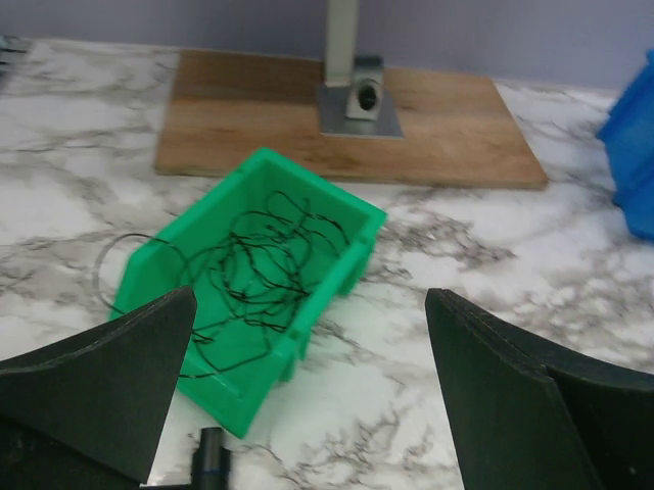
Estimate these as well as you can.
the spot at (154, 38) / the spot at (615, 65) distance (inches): 27.4
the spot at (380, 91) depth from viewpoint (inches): 17.5
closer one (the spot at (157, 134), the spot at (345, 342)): spot at (345, 342)
